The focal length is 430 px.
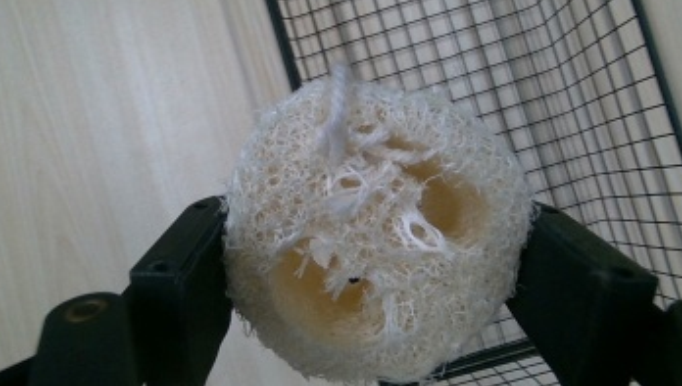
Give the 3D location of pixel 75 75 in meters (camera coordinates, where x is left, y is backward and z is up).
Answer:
(0.166, -0.257, 0.073)

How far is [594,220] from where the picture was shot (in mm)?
249

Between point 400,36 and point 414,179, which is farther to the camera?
point 400,36

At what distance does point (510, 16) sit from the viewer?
25.2 centimetres

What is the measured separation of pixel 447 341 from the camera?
0.073m

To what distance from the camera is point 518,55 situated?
252 mm

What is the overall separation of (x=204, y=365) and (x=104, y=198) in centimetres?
22.0

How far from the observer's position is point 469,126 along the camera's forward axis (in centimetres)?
7.0

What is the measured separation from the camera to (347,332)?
73 millimetres

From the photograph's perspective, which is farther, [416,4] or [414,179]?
[416,4]

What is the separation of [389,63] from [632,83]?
0.138 meters

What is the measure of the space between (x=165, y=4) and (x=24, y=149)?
0.127 meters

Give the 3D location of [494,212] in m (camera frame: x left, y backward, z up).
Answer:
(-0.025, -0.070, -0.003)

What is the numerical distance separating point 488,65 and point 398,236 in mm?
213

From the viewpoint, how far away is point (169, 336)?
2.63 inches

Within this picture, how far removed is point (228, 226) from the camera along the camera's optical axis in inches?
2.91

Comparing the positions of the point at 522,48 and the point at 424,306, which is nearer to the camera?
the point at 424,306

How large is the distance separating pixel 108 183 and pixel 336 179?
236 millimetres

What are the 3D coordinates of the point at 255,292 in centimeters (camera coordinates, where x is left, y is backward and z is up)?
(1.5, -7.3, -1.7)

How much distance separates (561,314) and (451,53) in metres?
0.208

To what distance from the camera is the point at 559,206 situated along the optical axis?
25.1 cm
